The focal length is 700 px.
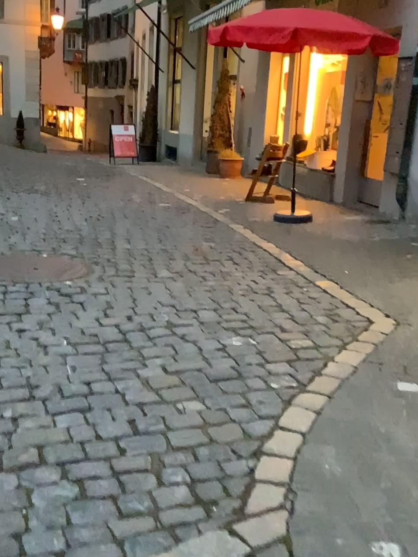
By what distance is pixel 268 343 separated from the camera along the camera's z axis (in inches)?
151

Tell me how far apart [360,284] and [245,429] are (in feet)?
7.74

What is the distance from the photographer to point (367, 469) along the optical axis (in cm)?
258

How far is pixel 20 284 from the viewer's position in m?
4.53

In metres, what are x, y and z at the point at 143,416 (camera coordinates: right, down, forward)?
(-0.28, 0.58, 2.93)

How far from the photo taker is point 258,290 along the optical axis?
187 inches

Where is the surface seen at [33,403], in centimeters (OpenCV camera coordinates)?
(-74, 53, 295)

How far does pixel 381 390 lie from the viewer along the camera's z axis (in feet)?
10.8

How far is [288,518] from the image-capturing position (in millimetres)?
2263

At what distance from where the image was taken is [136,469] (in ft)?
8.30

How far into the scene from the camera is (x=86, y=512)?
7.40ft

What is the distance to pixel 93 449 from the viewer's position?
8.65 feet

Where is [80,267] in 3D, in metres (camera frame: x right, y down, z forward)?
(-0.91, -0.08, 4.96)
